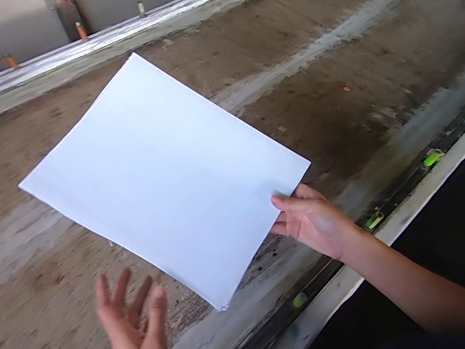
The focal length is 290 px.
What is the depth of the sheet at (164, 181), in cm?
36.6
